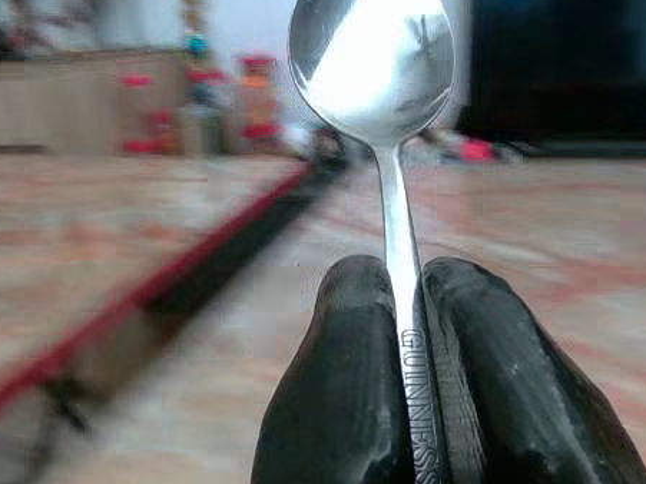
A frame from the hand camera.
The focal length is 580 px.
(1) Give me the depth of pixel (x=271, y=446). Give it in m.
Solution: It's about 0.062 m away.
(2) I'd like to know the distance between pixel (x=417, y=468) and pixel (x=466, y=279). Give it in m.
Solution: Best guess: 0.027 m.
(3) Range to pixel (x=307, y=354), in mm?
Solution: Roughly 71 mm.
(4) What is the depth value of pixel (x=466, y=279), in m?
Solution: That's 0.082 m.
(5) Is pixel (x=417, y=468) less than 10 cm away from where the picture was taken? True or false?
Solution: true
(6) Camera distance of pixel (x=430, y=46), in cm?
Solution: It's 13.1 cm away.
